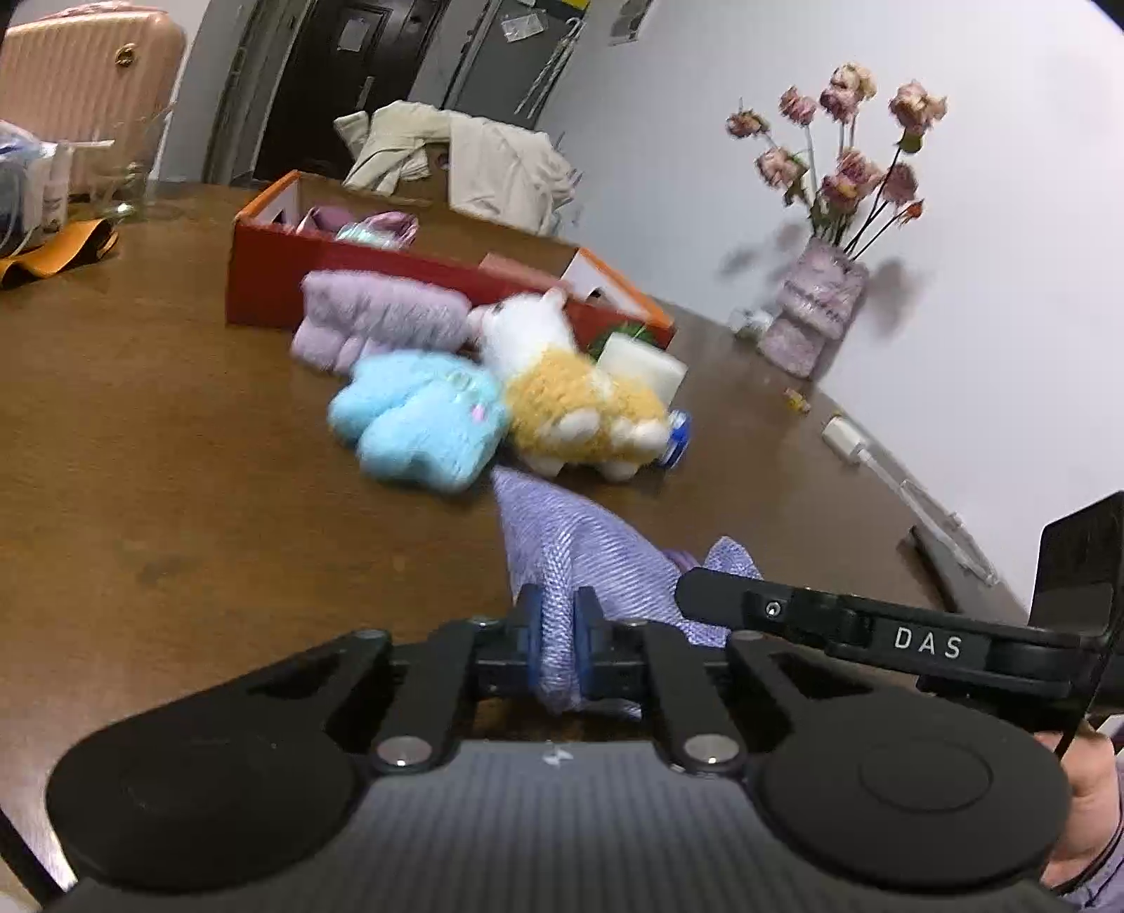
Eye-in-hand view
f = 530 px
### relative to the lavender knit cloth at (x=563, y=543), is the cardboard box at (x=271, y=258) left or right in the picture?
Left

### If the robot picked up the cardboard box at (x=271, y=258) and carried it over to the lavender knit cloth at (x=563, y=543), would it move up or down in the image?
Down

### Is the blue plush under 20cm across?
Yes

